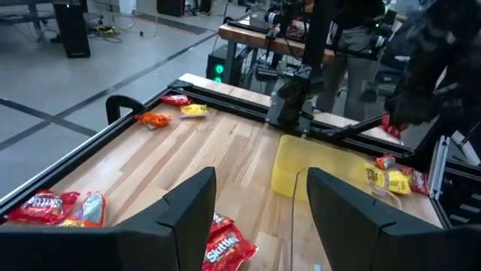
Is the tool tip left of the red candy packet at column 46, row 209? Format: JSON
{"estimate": false}
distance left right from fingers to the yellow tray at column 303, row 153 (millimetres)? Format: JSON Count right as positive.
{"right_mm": 119}
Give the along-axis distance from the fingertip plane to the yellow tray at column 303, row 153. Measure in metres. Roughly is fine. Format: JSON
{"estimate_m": 0.38}
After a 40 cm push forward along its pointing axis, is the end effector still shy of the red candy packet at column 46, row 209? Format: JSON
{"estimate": false}
